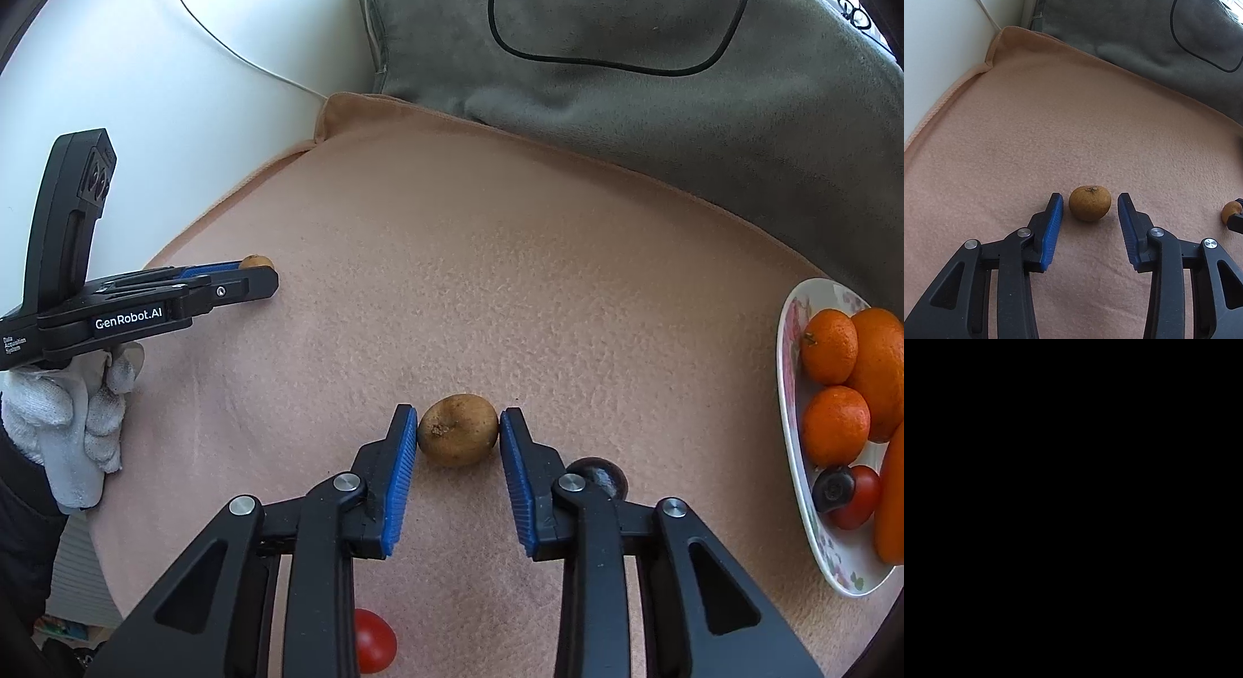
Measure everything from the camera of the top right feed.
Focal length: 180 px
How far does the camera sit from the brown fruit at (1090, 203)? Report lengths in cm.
11.0 cm or so.

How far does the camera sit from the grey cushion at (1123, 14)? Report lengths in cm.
20.6 cm or so.

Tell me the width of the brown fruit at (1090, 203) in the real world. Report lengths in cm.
I'd say 2.8 cm.

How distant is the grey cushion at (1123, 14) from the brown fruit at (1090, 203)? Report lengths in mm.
Estimated: 255 mm.

